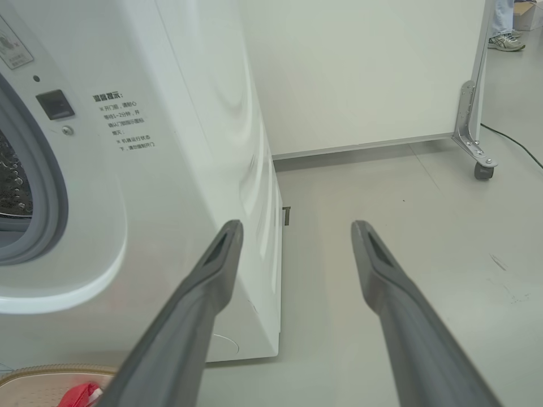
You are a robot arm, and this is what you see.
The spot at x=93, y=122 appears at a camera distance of 207 mm.
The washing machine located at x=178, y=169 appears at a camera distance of 231 mm.
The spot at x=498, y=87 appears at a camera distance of 1178 mm.
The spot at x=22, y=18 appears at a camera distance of 166 mm.
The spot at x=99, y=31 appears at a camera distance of 170 mm.
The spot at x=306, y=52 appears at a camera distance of 695 mm.
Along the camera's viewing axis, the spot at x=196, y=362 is 65 mm out.
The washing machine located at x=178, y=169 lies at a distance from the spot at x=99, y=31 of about 103 mm.
